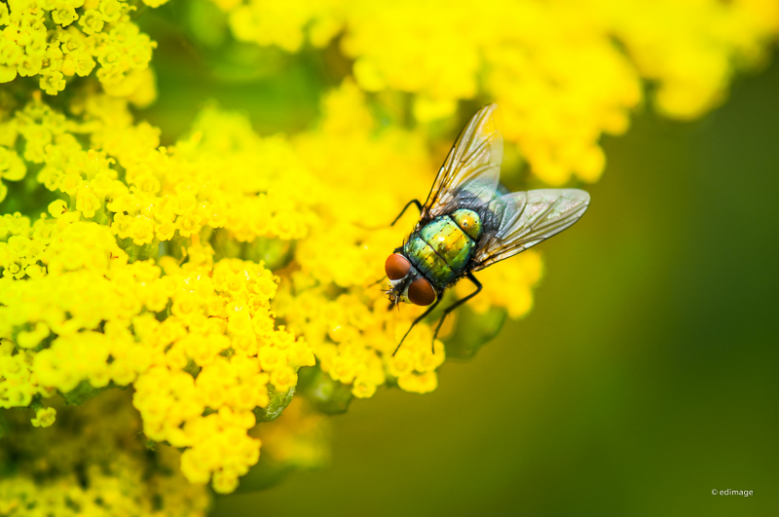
A straight line from pixel (3, 130) to the fly at (472, 221) would be 0.8 in long.
In this image, the depth of the fly is roughly 2.0 in.
Relative to the camera, pixel (430, 42) sits at a depth of 2.1 in.
The camera is separated from pixel (323, 250) by 1.9 in.
Measured point to point, pixel (146, 271) and pixel (430, 42) are 0.7 in apart.
